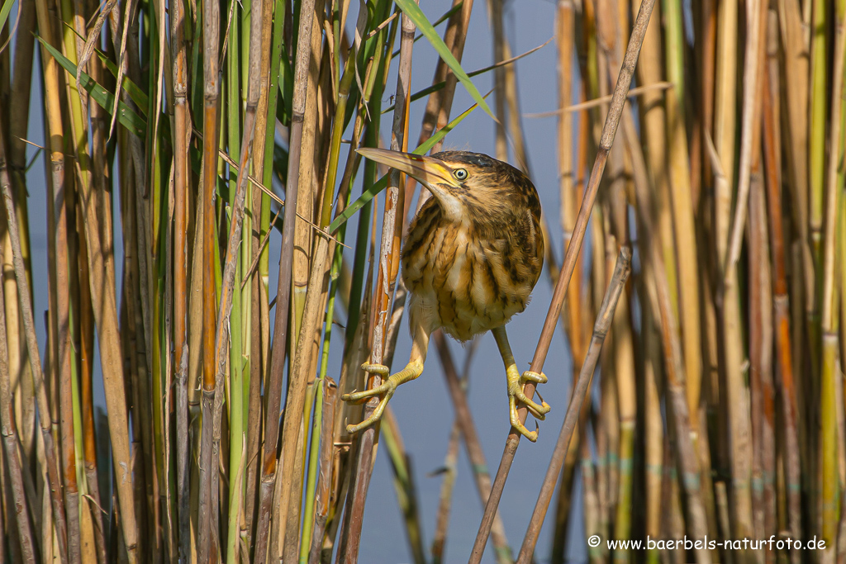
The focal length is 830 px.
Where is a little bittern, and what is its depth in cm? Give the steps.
Pixel: (466, 263)
Endpoints: (473, 154), (512, 425)
Size in the image = √((512 − 473)² + (425 − 154)²) = 274 px
Physical size ≈ 17.5 cm
Distance from the camera = focal length × physical size ÷ size in the image = 830 × 17.5 ÷ 274 = 53.0 cm
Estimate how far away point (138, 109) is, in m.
0.451
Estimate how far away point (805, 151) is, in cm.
58.6
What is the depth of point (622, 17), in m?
0.582
